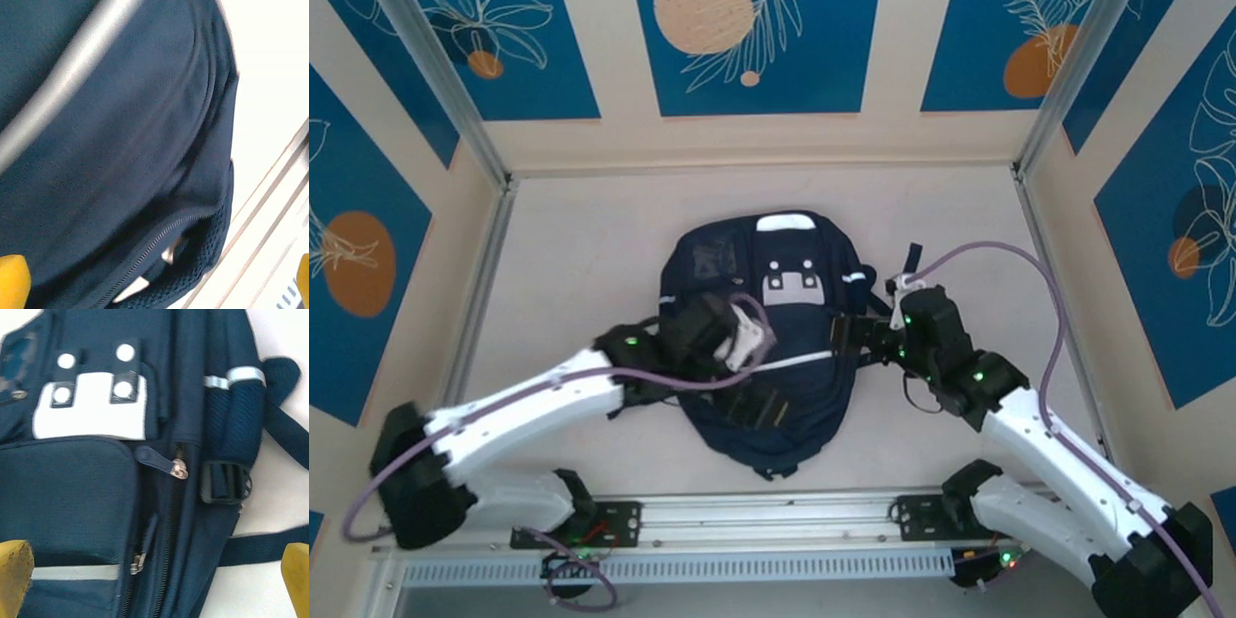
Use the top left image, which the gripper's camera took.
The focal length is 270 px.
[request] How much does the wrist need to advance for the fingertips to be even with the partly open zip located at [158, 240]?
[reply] about 6.5 cm
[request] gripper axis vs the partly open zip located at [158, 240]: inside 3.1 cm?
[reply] no
